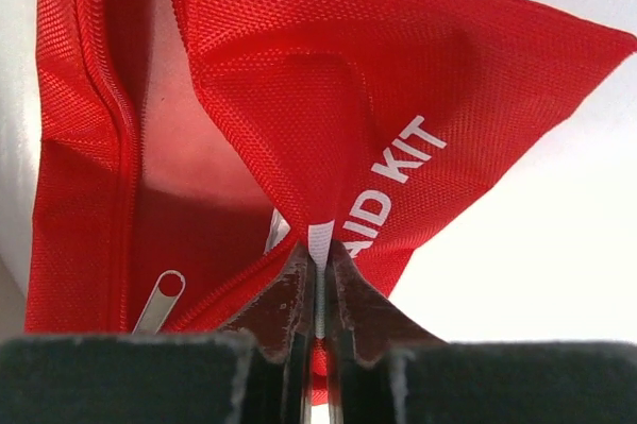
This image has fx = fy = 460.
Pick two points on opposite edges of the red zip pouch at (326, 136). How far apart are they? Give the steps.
Actual span ≈ 15.3 cm
Edges: (43, 136), (541, 136)
Apparent span = 541 − 43 = 498 px
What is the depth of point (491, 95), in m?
0.126
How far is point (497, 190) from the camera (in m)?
0.178
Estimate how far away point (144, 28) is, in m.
0.125
